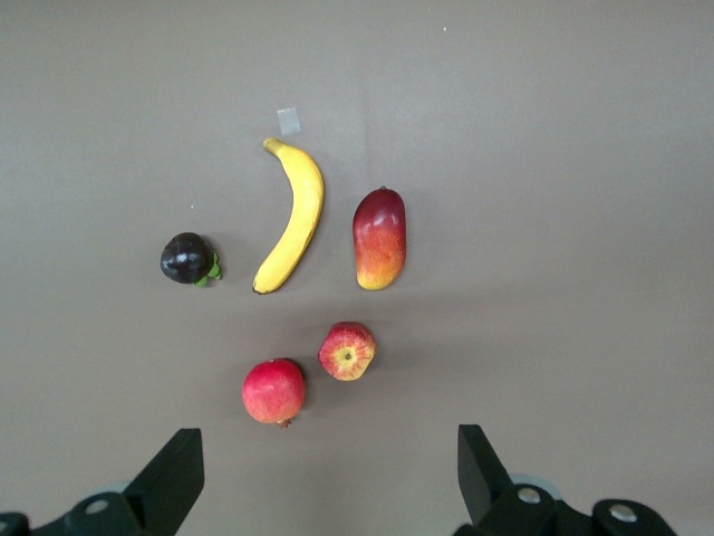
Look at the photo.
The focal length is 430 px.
- Please verify whether the lens is less than 400 mm from the apple at column 346, row 351. Return a boolean.
= False
- Estimate the camera's range to the banana at column 297, row 212. I need it in mm.
= 515
- At what distance from the camera does the spot at pixel column 367, row 140 appear in mm?
= 531
- At what distance from the camera does the spot at pixel column 232, row 357 appear in mm?
= 581
- Quick one: depth of the spot at pixel column 18, row 219 in mm?
= 555
- Find the distance between the banana at column 297, row 212 and the apple at column 346, row 351. I need it in mm.
= 175
- From where this photo was taken, how far away is the spot at pixel column 504, row 307 in mm?
= 561
